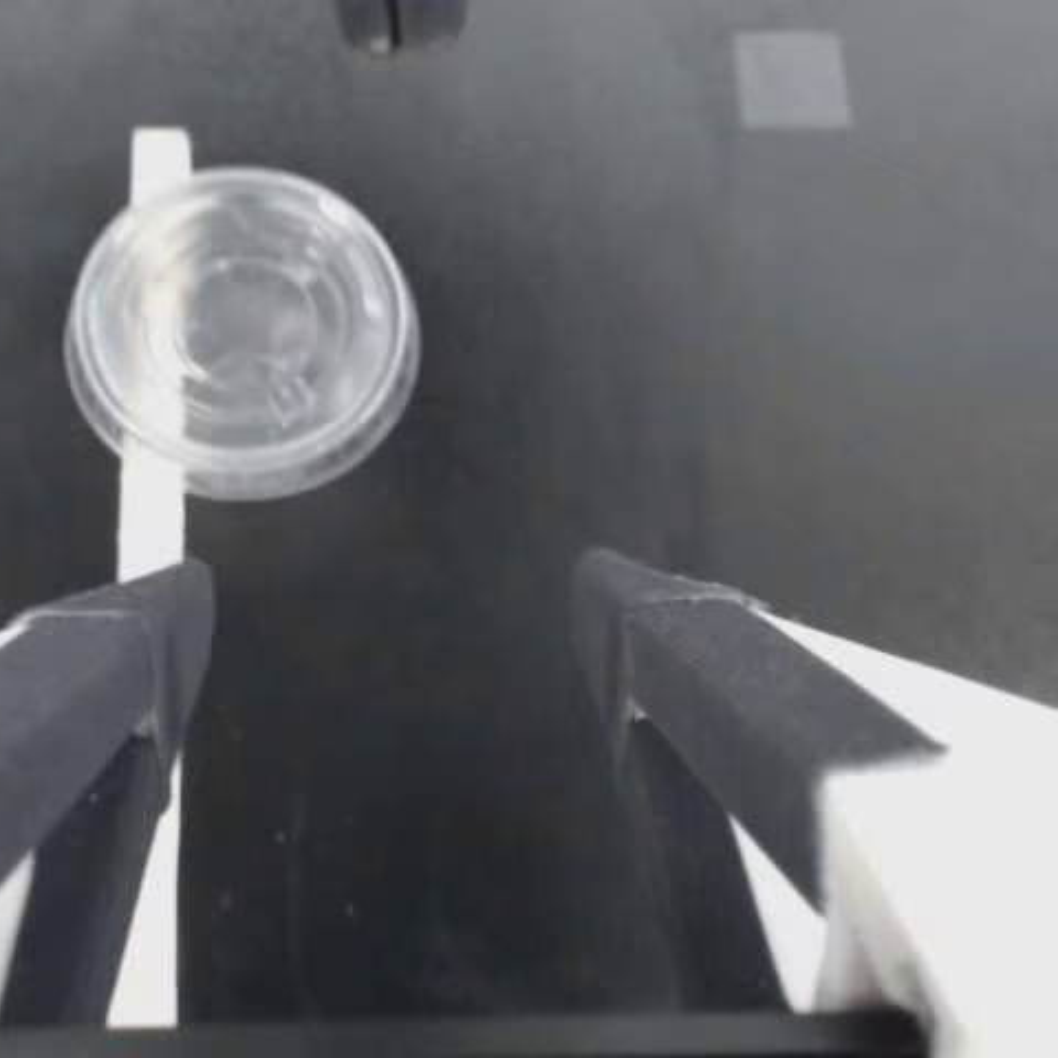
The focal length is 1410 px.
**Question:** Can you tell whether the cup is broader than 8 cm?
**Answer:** No.

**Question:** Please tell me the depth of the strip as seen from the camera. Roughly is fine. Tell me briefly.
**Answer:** Close to 21 cm.

